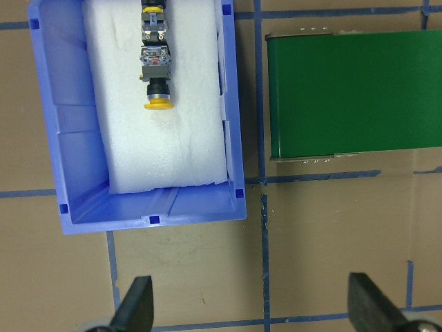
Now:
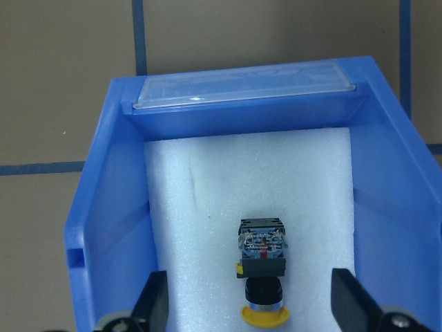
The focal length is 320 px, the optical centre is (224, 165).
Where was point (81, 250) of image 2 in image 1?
[37, 19]
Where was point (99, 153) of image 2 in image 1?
out of view
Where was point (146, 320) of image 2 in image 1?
on the gripper
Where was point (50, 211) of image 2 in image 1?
[19, 56]
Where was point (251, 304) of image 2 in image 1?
[150, 96]
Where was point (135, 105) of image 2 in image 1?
out of view
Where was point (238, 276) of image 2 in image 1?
[141, 79]
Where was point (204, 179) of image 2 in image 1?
[122, 25]
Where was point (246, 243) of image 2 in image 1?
[144, 56]
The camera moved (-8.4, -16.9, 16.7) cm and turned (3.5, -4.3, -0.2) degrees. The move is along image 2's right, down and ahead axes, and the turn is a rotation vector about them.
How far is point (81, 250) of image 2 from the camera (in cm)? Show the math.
In image 1: (37, 19)
Lens distortion: small
With the camera's turn undone = (37, 19) rotated by (-3.5, 4.3, 0.2) degrees = (72, 47)
Shift in y = 47 - 250 = -203 px
Pixels from centre = 47 - 165 = -118 px
Depth = (focal length * move down - pixels from centre * move ahead) / shift = (320 * (-16.9) - (-118) * 16.7) / (-203) = (-5408 - (-1970.6)) / (-203) = -3437.4 / (-203) = 16.9 cm
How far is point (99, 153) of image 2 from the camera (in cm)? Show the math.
In image 1: out of view, so can't triangulate
Depth by eye: about 20.1 cm
